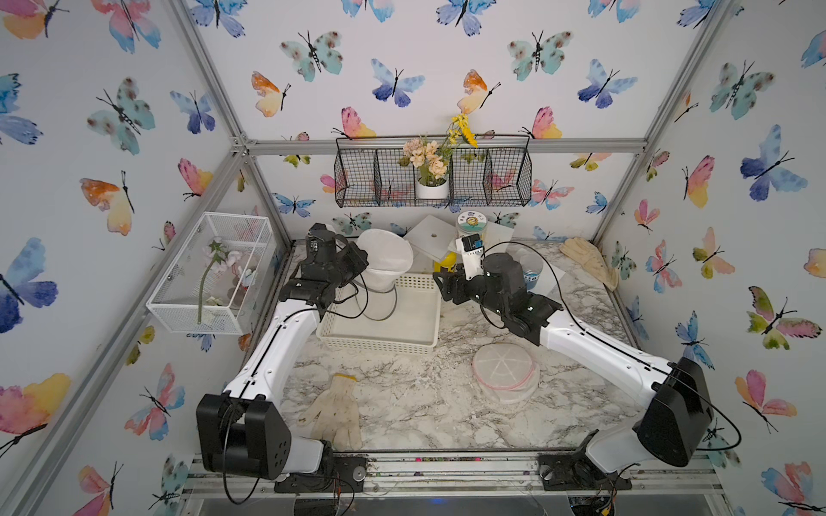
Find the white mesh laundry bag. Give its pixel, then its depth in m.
(509, 373), 0.847 m
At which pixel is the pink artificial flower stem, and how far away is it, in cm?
(216, 254), 76.0 cm
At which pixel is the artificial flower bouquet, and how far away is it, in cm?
(430, 159), 82.5 cm
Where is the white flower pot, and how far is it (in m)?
(440, 191), 0.929 m
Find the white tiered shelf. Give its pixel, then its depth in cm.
(416, 238), 105.5 cm
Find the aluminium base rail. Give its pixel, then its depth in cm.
(389, 474), 76.1 cm
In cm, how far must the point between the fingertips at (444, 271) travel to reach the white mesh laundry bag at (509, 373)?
32.6
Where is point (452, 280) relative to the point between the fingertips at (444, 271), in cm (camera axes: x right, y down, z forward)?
1.3, 2.1, -8.9
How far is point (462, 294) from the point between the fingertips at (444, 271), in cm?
10.3
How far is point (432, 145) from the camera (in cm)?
82.8
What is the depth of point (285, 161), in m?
1.01
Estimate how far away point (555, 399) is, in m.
0.87
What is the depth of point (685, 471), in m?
0.77
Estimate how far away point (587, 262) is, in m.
1.16
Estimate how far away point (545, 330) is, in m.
0.55
